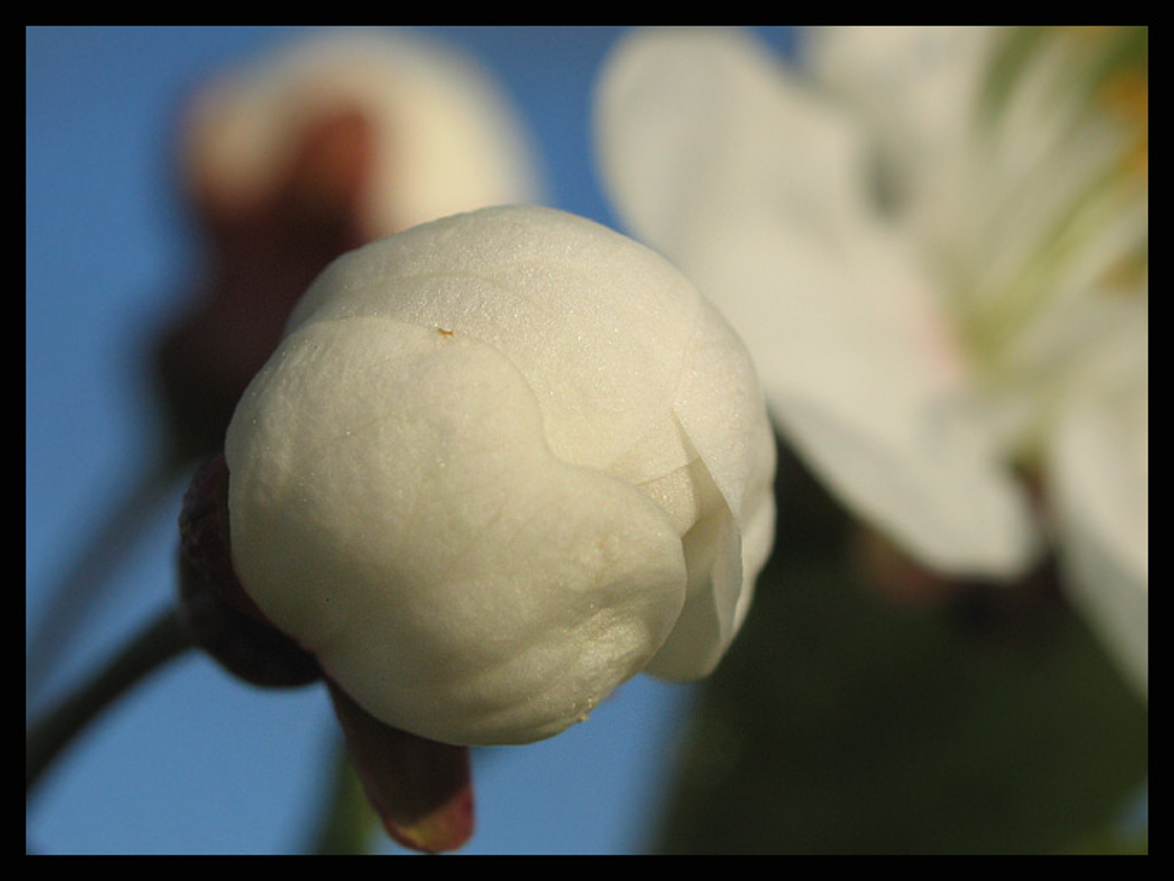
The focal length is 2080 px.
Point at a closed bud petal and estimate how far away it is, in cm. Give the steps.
Pixel: (501, 477)
Endpoints: (232, 539), (765, 415)
Size in the image = √((765 − 232)² + (539 − 415)²) = 547 px
Physical size ≈ 1.0 cm
Distance from the camera = focal length × physical size ÷ size in the image = 2080 × 1.0 ÷ 547 = 3.8 cm
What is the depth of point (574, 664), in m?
0.04
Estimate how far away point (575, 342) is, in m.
0.04
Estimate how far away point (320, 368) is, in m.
0.04
